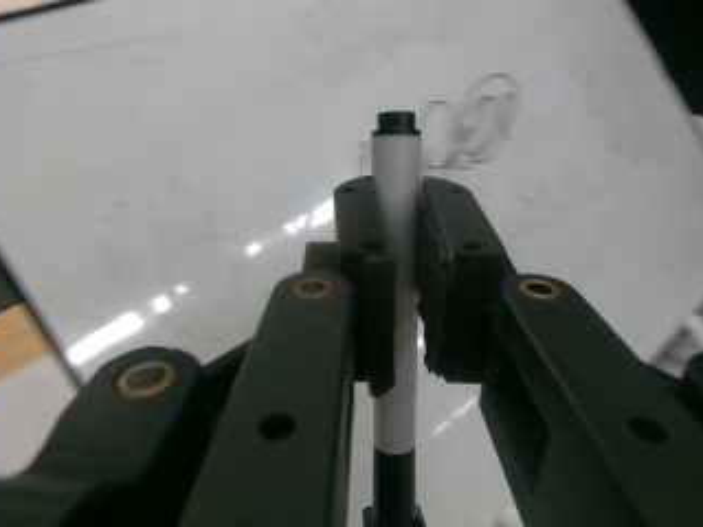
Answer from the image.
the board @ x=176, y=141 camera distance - 20.1 cm
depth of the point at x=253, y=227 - 20.5 cm
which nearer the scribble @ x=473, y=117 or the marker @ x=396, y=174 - The marker
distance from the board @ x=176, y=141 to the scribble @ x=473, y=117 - 15.1 cm
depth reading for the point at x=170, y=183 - 19.7 cm
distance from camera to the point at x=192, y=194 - 19.9 cm
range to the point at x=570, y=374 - 6.0 cm
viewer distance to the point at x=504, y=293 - 7.8 cm
